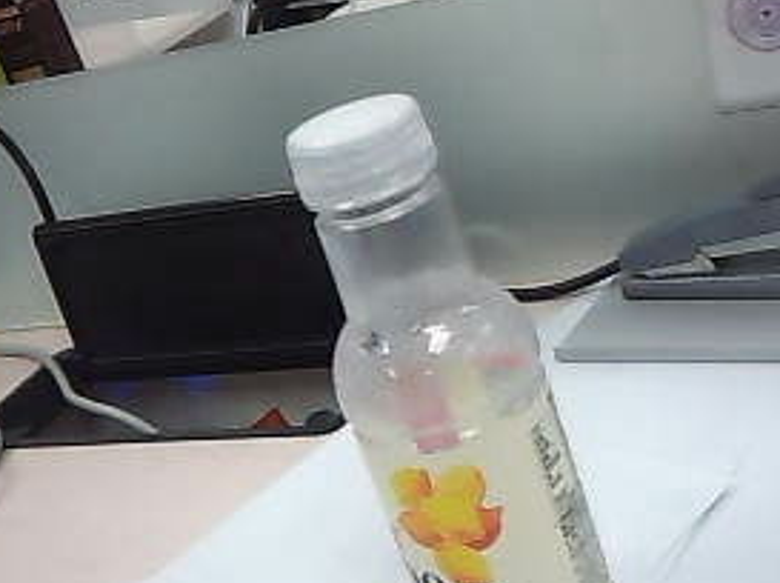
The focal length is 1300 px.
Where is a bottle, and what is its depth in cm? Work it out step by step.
Position in the image: (438, 372)
Opposite edges: (357, 438), (545, 378)
Size in the image = sqrt((545 - 357)^2 + (438 - 378)^2) = 197 px
Actual size ≈ 5.9 cm
Depth = focal length * actual size / size in the image = 1300 * 5.9 / 197 = 38.9 cm
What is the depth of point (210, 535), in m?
0.59
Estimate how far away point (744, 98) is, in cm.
62.0
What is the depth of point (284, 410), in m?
0.68
